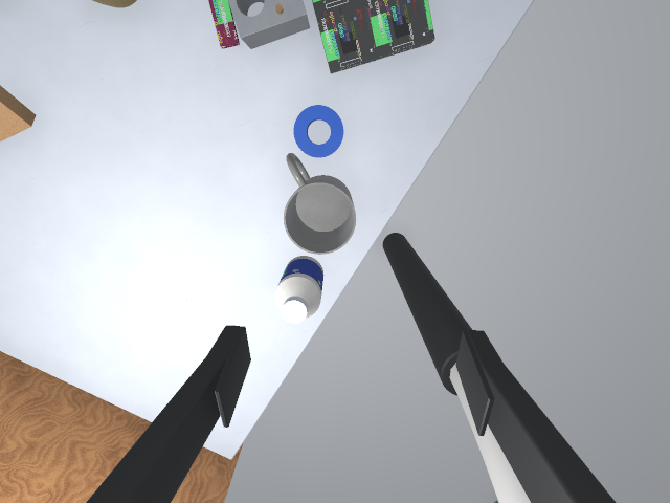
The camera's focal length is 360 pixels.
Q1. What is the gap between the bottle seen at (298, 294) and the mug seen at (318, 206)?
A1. around 0.039m

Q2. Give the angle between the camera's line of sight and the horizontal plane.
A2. around 74°

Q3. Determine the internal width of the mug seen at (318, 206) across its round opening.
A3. around 0.079m

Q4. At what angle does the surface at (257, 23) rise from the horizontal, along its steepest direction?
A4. around 0°

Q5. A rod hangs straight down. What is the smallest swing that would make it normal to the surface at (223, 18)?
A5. around 0°

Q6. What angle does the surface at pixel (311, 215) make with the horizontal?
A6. around 0°

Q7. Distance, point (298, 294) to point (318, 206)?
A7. around 0.144m

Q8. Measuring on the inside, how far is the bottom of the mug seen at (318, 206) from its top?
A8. around 0.108m

